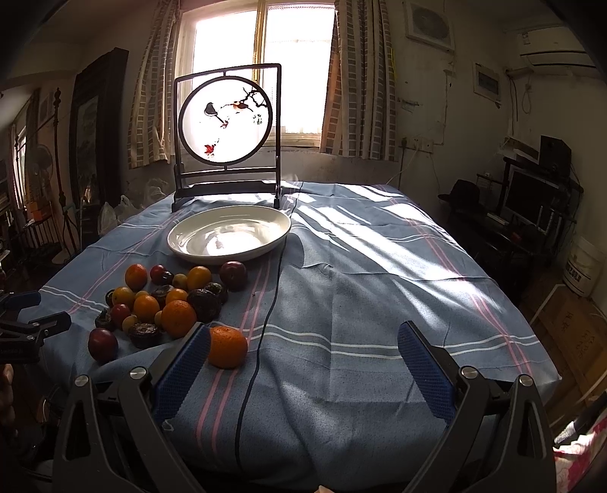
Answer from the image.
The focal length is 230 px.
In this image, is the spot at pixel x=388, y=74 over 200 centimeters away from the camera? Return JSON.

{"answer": false}

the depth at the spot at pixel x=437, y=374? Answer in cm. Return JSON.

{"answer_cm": 6.9}

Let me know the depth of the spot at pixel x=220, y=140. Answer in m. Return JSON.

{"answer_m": 0.638}

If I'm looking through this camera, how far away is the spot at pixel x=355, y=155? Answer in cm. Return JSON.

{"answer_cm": 113.6}

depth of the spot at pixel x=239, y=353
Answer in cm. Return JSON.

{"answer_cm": 20.4}

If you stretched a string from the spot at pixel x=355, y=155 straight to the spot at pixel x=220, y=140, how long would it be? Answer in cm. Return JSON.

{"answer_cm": 74.9}

